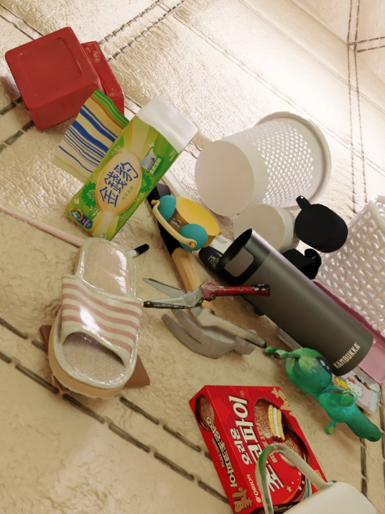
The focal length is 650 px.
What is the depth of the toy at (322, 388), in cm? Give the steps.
Opposite edges: (264, 348), (380, 438)
Actual size across the view ≈ 20.6 cm
Size in pixels = √((380 - 264)² + (438 - 348)²) = 147 px
Distance from the camera = focal length · actual size / size in pixels = 650 · 20.6 / 147 = 91.1 cm
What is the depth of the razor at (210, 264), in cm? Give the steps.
Opposite edges: (211, 247), (254, 312)
Actual size across the view ≈ 12.2 cm
Size in pixels = √((254 - 211)² + (312 - 247)²) = 78 px
Distance from the camera = focal length · actual size / size in pixels = 650 · 12.2 / 78 = 101.7 cm
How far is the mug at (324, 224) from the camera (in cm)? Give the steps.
Opposite edges: (296, 215), (346, 240)
Actual size across the view ≈ 9.4 cm
Size in pixels = √((346 - 296)² + (240 - 215)²) = 56 px
Distance from the camera = focal length · actual size / size in pixels = 650 · 9.4 / 56 = 109.1 cm
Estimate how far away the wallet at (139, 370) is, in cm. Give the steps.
Opposite edges: (41, 340), (150, 378)
Actual size across the view ≈ 13.2 cm
Size in pixels = √((150 - 41)² + (378 - 340)²) = 115 px
Distance from the camera = focal length · actual size / size in pixels = 650 · 13.2 / 115 = 74.6 cm
